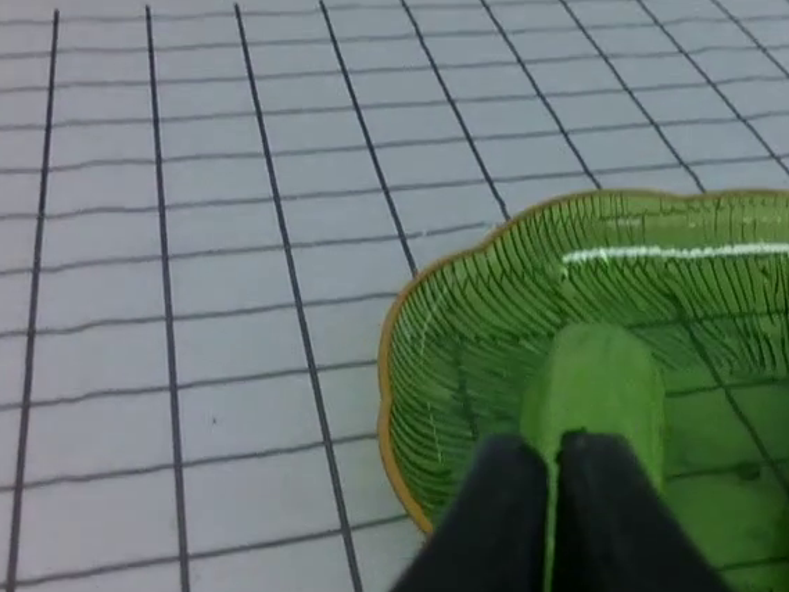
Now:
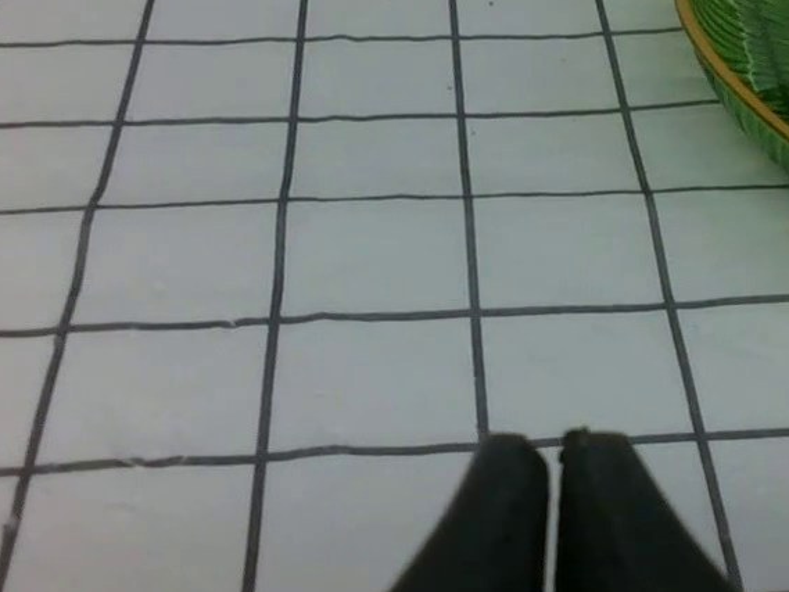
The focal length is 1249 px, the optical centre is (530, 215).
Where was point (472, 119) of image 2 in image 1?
[193, 564]
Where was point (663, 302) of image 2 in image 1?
out of view
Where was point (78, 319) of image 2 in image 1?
out of view
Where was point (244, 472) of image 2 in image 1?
out of view
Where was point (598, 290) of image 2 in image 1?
out of view
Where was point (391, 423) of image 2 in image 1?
out of view
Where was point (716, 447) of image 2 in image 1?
out of view
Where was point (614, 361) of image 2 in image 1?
out of view
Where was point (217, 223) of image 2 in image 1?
out of view
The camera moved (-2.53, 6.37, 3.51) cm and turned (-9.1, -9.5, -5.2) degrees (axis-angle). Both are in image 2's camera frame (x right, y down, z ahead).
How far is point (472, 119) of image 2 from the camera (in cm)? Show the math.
Same point in image 1: (193, 564)
Lens distortion: small
With the camera's turn undone = (193, 564) rotated by (9.1, 9.5, 5.2) degrees = (395, 329)
Disparity in y = 329 - 119 = 210 px
Pixels from centre = 329 - 215 = 114 px
Depth = (focal length * move down - pixels from centre * move ahead) / disparity = (1249 * 6.37 - 114 * 3.51) / 210 = (7956.13 - 400.14) / 210 = 7555.99 / 210 = 36.0 cm
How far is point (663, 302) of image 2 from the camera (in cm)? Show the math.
Same point in image 1: out of view, so can't triangulate
Estimated depth ≈ 31.1 cm
